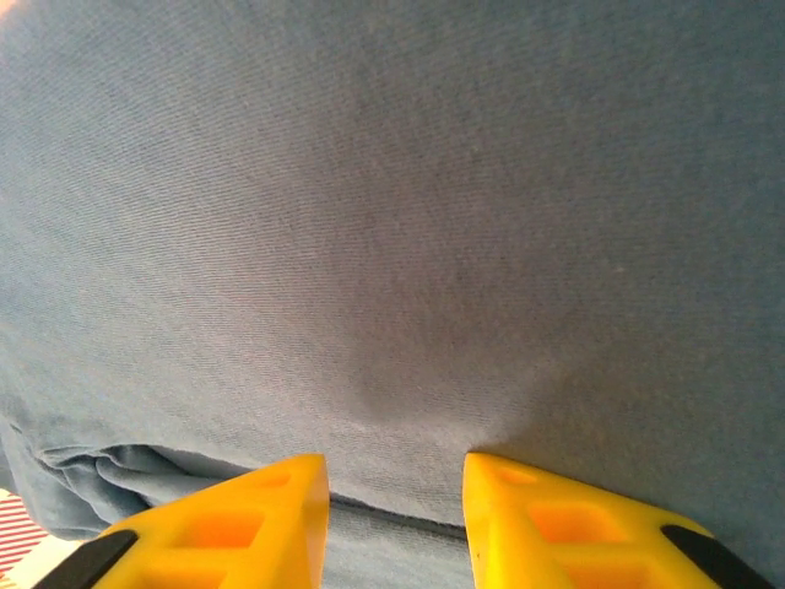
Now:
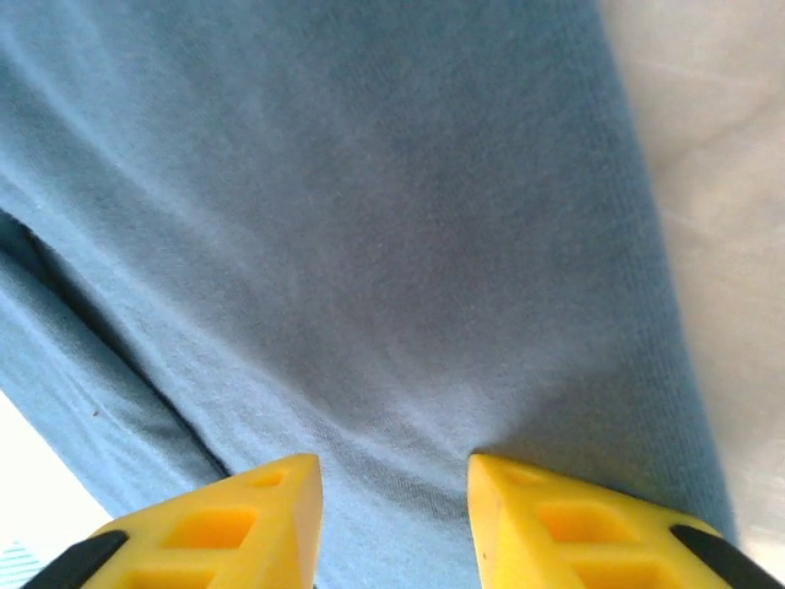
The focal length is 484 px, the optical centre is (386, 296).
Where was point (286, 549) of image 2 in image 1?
on the gripper
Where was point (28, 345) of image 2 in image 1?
out of view
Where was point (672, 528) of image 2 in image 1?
on the gripper
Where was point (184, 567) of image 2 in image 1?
on the gripper
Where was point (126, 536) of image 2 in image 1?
on the gripper
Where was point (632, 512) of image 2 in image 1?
on the gripper
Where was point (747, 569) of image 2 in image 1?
on the gripper
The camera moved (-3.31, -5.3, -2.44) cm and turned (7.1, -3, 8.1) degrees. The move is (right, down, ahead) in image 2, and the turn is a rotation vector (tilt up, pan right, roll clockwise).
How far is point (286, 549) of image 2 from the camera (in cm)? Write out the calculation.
In image 1: it moves with the camera, so can't triangulate
Estimated depth ≈ 6.6 cm
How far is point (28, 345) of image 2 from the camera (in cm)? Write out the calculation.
In image 1: out of view, so can't triangulate
Estimated depth ≈ 17.3 cm
